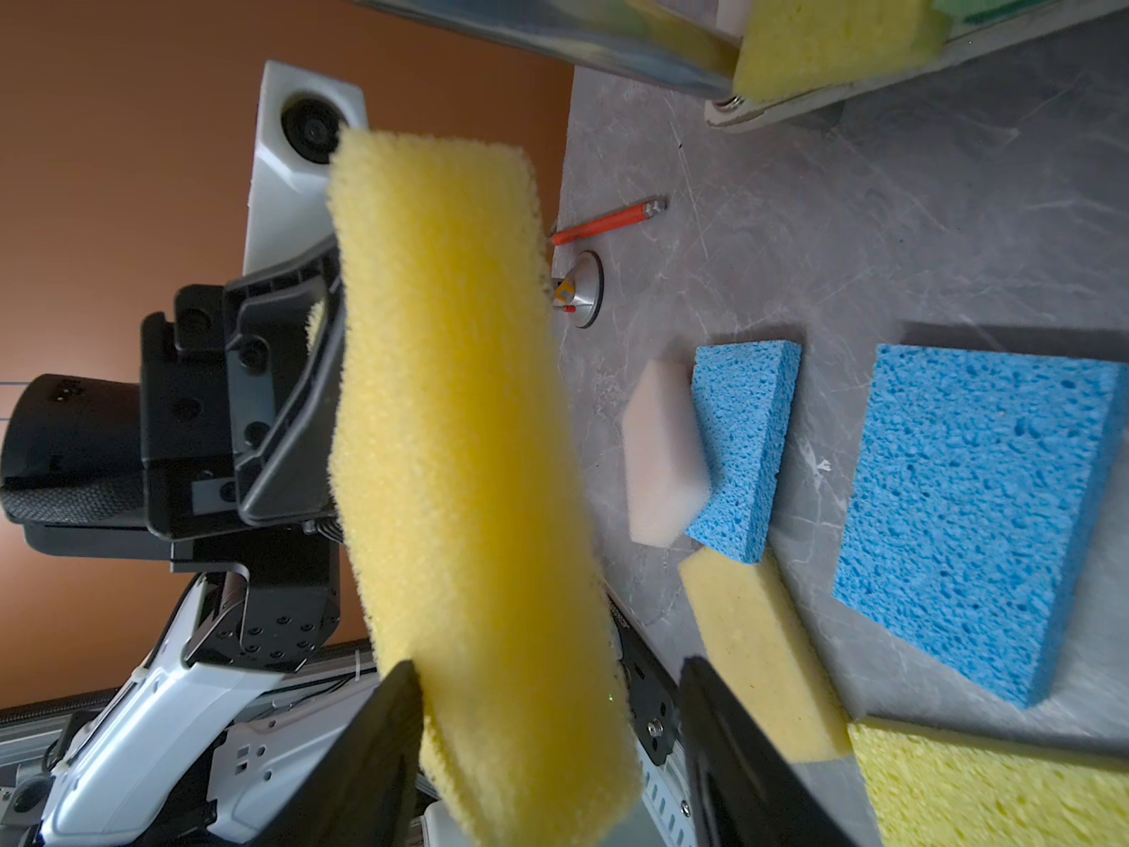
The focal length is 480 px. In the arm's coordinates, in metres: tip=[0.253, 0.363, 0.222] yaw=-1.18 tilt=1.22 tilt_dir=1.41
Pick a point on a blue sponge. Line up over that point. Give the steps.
Blue sponge: at (991, 433)
Where the gripper would land: (1032, 569)
Offset right in the picture ≈ -0.010 m
Offset up in the picture ≈ 0.045 m
Picture right, in the arm's axes = (cos(yaw), sin(yaw)) = (cos(-1.18), sin(-1.18)) = (0.381, -0.925)
Picture up, in the arm's axes = (-sin(yaw), cos(yaw)) = (0.925, 0.381)
Move = offset right · picture right + offset up · picture up = -0.010 · (0.381, -0.925) + 0.045 · (0.925, 0.381) = (0.038, 0.026) m
Target = tip + move = (0.253, 0.363) + (0.038, 0.026) = (0.291, 0.389) m
Length of the move = √(0.038² + 0.026²) = 0.046 m
Lined up before moving (within 0.02 m)? 0.046 ≥ 0.02, so no
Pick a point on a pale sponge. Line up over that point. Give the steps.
Pale sponge: at (761, 654)
Where the gripper would land: (1032, 569)
Offset right in the picture ≈ -0.119 m
Offset up in the picture ≈ -0.073 m
Picture right, in the arm's axes = (cos(yaw), sin(yaw)) = (cos(-1.18), sin(-1.18)) = (0.381, -0.925)
Picture up, in the arm's axes = (-sin(yaw), cos(yaw)) = (0.925, 0.381)
Move = offset right · picture right + offset up · picture up = -0.119 · (0.381, -0.925) + (-0.073) · (0.925, 0.381) = (-0.113, 0.082) m
Target = tip + move = (0.253, 0.363) + (-0.113, 0.082) = (0.140, 0.445) m
Length of the move = √((-0.113)² + 0.082²) = 0.140 m
Lined up before moving (within 0.02 m)? 0.140 ≥ 0.02, so no
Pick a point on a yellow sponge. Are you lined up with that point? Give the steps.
Yellow sponge: at (813, 45)
Where the gripper would land: (1032, 569)
Offset right in the picture ≈ -0.026 m
Offset up in the picture ≈ 0.179 m
Picture right, in the arm's axes = (cos(yaw), sin(yaw)) = (cos(-1.18), sin(-1.18)) = (0.381, -0.925)
Picture up, in the arm's axes = (-sin(yaw), cos(yaw)) = (0.925, 0.381)
Move = offset right · picture right + offset up · picture up = -0.026 · (0.381, -0.925) + 0.179 · (0.925, 0.381) = (0.156, 0.092) m
Target = tip + move = (0.253, 0.363) + (0.156, 0.092) = (0.409, 0.455) m
Length of the move = √(0.156² + 0.092²) = 0.181 m
Lined up (within 0.02 m)? 0.181 ≥ 0.02, so no
